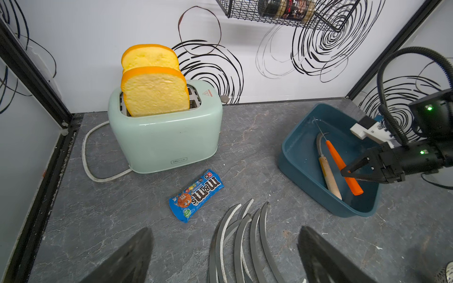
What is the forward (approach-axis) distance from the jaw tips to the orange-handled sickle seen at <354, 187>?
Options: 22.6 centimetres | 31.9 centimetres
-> 22.6 centimetres
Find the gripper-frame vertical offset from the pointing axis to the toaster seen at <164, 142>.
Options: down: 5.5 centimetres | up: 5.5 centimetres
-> down: 5.5 centimetres
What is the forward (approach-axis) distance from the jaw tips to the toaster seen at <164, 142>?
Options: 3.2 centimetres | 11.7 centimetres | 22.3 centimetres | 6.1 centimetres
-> 22.3 centimetres
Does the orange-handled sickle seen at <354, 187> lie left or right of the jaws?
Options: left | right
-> right
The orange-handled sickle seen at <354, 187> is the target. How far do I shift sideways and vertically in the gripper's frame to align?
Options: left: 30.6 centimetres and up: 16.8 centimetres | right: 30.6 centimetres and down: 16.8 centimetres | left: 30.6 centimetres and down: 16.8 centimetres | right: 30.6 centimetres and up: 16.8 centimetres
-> right: 30.6 centimetres and down: 16.8 centimetres
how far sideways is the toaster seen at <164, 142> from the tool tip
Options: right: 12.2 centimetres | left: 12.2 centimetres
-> left: 12.2 centimetres
